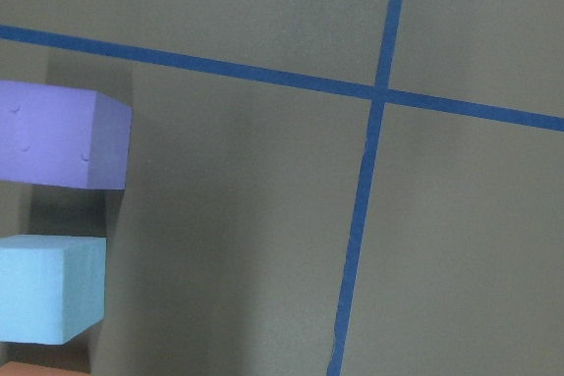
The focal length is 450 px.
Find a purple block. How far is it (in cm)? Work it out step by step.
Position in the image: (64, 135)
Edge pixels: (57, 184), (67, 89)
Apparent span = √((67 − 57)² + (184 − 89)²) = 96 px
Actual span ≈ 5.8 cm
Distance from the camera = focal length × actual span ÷ apparent span = 450 × 5.8 ÷ 96 = 27.2 cm
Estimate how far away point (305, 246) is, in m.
0.341
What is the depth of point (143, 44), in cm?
33.3
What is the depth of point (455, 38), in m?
0.341
